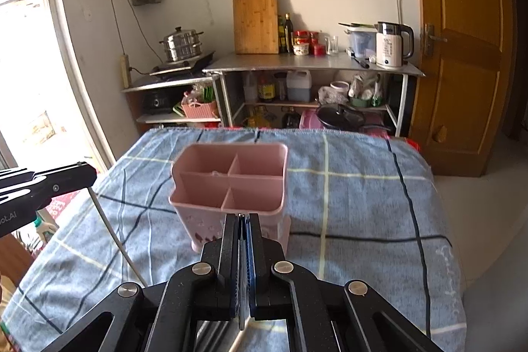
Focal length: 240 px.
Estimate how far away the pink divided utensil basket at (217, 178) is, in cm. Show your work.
Physical span ≈ 15.4 cm
Opposite edges: (169, 197), (285, 197)
Apparent span = 285 - 169 = 116 px
Distance = focal length × physical span / apparent span = 240 × 15.4 / 116 = 31.9 cm
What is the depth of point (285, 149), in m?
0.306
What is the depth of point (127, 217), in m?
0.431
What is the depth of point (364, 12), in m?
1.147
